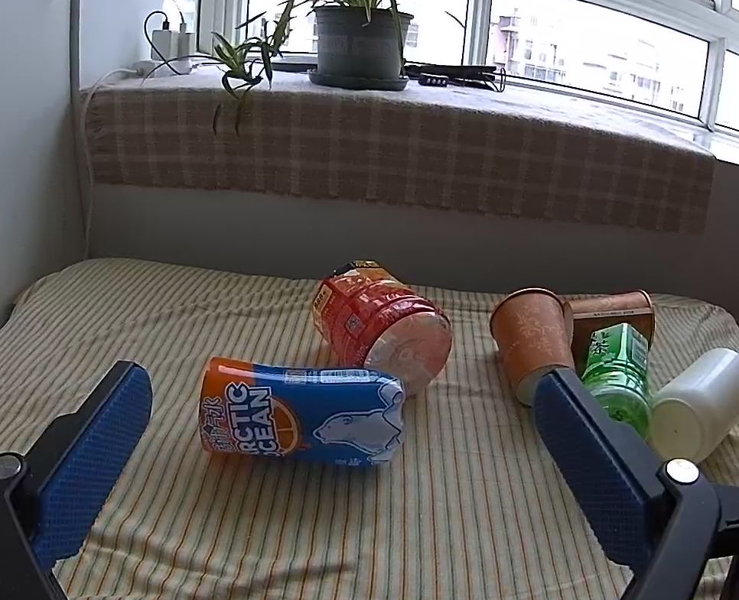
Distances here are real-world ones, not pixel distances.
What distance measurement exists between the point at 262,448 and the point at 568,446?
214 millimetres

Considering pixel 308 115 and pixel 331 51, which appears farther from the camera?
pixel 331 51

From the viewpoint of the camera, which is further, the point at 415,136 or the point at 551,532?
the point at 415,136

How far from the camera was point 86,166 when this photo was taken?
1.685 ft

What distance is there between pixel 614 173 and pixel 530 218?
134 mm

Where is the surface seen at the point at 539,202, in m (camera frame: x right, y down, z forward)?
(0.217, -0.119, 0.560)

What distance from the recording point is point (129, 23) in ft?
1.792

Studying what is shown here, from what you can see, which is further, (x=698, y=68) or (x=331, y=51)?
(x=698, y=68)

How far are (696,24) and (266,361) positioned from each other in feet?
4.875

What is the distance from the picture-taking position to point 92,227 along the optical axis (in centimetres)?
55.6

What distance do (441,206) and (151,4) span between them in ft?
1.873

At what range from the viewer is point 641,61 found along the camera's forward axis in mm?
1064

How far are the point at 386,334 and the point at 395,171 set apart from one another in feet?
0.923

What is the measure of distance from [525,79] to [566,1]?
0.262 meters

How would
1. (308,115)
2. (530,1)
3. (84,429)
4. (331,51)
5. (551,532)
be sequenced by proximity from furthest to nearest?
(530,1)
(331,51)
(308,115)
(551,532)
(84,429)

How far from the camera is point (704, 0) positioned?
0.927m

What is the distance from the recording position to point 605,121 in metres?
0.600

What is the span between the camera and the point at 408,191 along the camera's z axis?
552 millimetres

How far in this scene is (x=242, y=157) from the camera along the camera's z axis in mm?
524

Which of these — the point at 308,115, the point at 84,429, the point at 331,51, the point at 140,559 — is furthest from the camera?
the point at 331,51

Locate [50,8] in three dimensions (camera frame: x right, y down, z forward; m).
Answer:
(-0.362, -0.323, 0.366)

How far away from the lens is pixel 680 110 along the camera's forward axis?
3.701 feet

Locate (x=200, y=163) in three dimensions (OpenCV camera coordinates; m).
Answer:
(-0.204, -0.162, 0.524)
